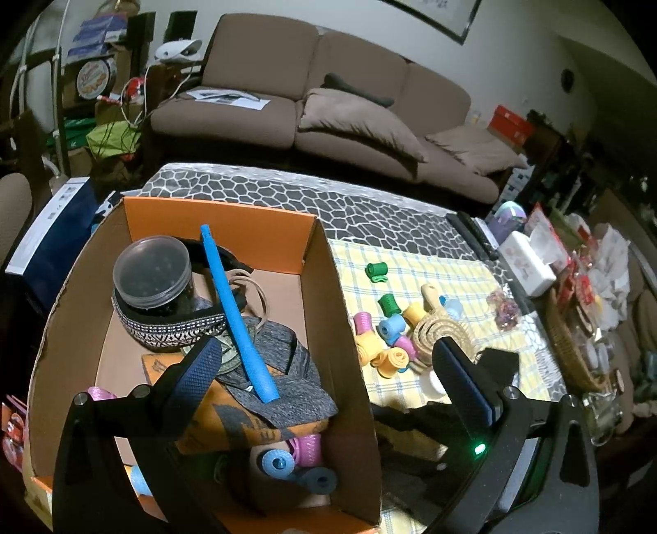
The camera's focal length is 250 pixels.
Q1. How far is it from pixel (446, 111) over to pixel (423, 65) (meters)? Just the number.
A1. 0.381

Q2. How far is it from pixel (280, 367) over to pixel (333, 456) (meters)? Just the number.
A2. 0.095

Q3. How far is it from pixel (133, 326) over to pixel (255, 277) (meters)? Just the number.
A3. 0.166

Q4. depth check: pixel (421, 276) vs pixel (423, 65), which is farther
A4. pixel (423, 65)

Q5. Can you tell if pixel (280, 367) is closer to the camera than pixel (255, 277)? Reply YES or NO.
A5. YES.

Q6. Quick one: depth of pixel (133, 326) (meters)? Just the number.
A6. 0.174

